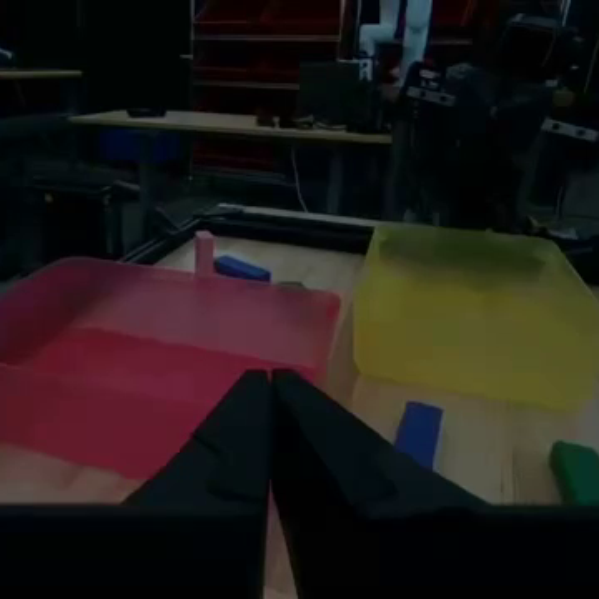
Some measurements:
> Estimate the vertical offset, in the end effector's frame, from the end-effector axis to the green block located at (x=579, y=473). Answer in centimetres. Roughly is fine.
15 cm down
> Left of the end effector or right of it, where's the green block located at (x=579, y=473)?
right
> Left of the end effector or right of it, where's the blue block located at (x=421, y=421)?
right
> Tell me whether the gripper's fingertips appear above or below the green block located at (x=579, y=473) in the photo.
above
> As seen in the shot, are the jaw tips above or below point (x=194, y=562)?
above
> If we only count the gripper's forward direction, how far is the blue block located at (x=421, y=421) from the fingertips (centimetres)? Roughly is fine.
22 cm
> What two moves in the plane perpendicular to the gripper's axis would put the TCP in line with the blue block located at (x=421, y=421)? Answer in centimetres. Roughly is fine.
12 cm right; 14 cm down
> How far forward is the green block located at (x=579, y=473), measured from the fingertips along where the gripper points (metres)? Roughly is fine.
0.17 m
